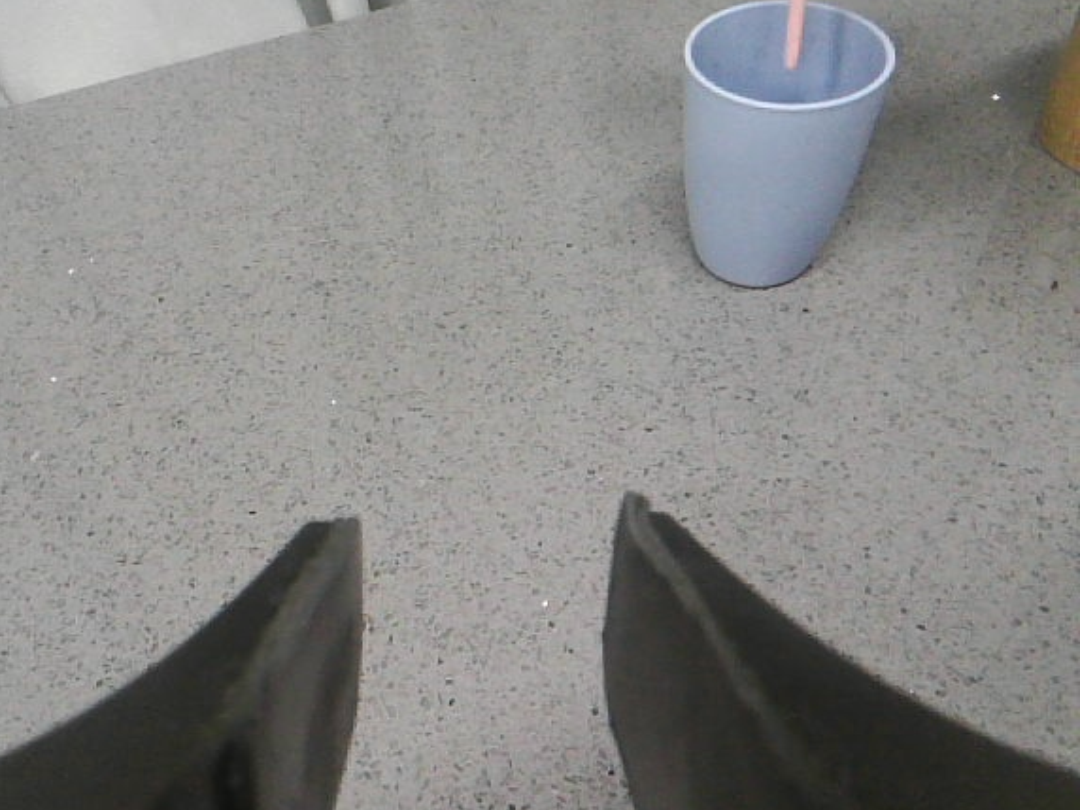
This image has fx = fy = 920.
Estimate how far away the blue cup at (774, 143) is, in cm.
35.1
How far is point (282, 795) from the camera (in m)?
0.08
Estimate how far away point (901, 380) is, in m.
0.38
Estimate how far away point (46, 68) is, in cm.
59.4
